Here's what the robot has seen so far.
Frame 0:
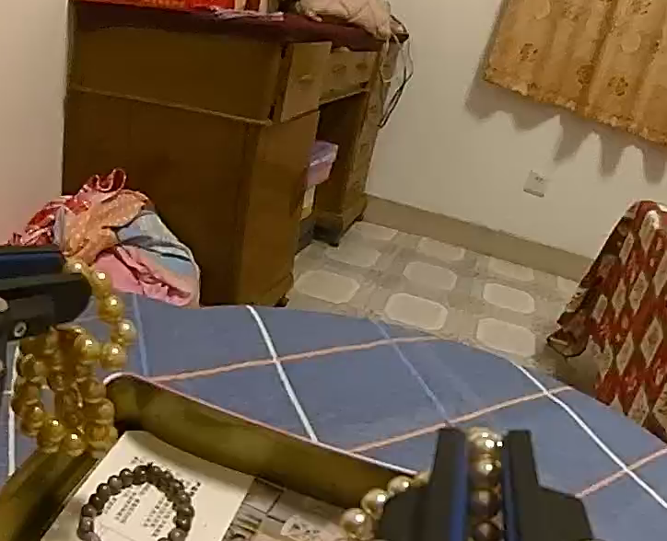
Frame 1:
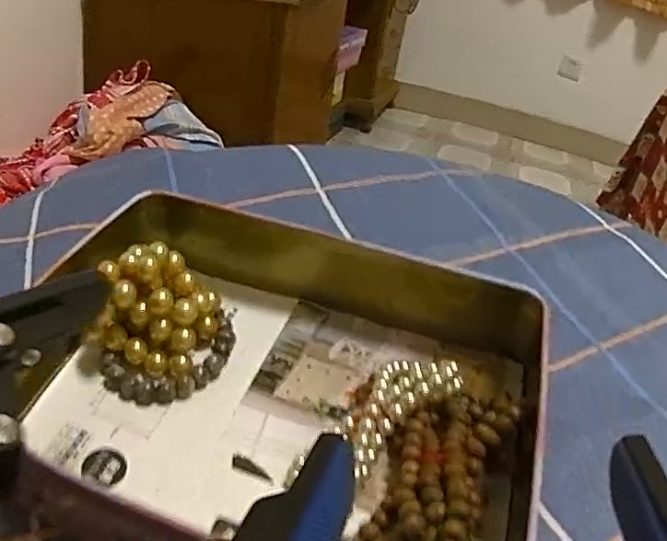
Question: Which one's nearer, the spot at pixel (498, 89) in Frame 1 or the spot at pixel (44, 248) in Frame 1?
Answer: The spot at pixel (44, 248) in Frame 1

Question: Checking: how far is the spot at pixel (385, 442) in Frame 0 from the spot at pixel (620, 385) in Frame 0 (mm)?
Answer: Approximately 872 mm

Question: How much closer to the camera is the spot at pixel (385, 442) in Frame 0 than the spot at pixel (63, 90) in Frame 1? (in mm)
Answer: 923 mm

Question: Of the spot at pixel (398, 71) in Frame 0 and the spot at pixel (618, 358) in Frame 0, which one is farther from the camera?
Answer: The spot at pixel (398, 71) in Frame 0

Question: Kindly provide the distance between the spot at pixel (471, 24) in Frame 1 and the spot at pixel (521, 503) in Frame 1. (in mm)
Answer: Approximately 2216 mm

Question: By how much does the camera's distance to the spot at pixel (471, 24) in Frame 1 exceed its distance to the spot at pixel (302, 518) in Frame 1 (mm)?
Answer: Approximately 1966 mm

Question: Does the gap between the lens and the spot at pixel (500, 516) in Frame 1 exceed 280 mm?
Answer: No

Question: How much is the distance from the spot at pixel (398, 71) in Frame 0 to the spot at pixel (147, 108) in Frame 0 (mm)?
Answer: Approximately 1200 mm

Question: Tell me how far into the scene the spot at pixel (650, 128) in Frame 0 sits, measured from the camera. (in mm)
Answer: Approximately 1866 mm

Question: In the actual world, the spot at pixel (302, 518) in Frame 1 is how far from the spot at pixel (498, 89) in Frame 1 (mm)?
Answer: Approximately 2315 mm

